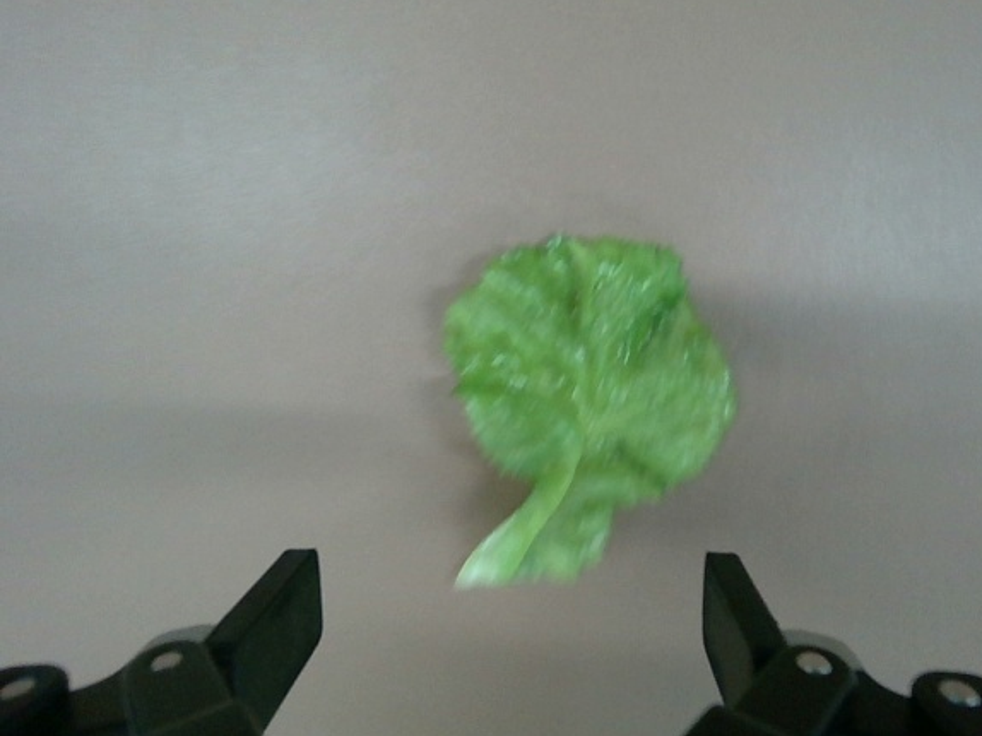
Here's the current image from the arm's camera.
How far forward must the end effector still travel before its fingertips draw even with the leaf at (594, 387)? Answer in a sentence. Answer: The gripper's remaining advance to be level with the leaf at (594, 387) is 0.121 meters.
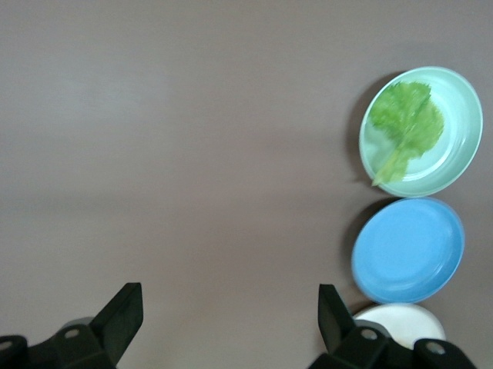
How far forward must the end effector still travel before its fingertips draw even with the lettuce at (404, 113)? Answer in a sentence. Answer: The gripper's remaining advance to be level with the lettuce at (404, 113) is 0.300 meters.
